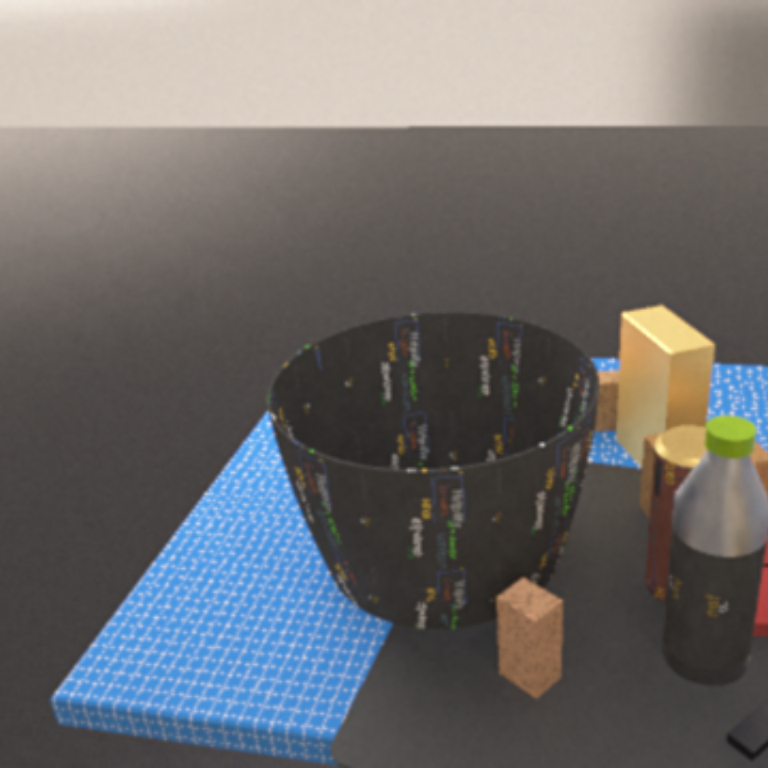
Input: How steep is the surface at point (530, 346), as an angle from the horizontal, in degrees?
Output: 85
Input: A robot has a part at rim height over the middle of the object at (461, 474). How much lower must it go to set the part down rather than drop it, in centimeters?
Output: 16
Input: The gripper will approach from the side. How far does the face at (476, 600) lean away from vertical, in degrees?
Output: 14
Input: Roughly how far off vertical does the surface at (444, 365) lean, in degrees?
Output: 8
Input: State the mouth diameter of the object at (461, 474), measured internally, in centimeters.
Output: 25
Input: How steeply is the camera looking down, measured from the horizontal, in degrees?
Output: 28
